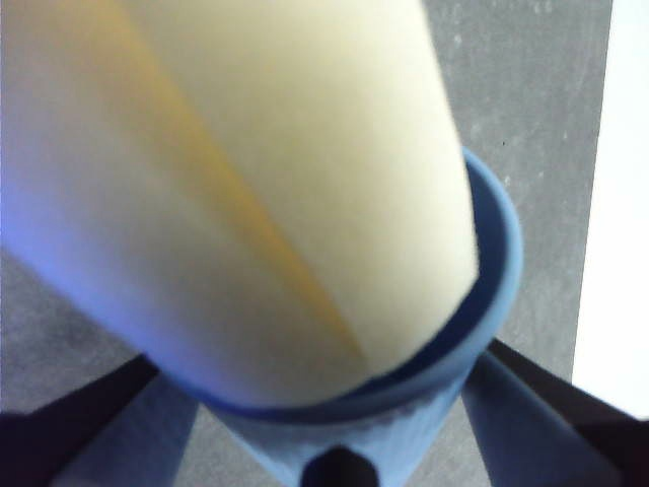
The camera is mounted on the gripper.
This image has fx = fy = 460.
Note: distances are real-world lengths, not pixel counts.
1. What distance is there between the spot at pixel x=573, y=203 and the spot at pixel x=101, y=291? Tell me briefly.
Looks like 0.657 m.
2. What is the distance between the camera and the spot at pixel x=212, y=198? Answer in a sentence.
I'd say 0.071 m.
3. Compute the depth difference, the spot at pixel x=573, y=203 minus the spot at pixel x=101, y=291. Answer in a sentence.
The spot at pixel x=573, y=203 is farther by 0.544 m.
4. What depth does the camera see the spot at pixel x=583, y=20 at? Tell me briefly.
About 0.506 m from the camera.
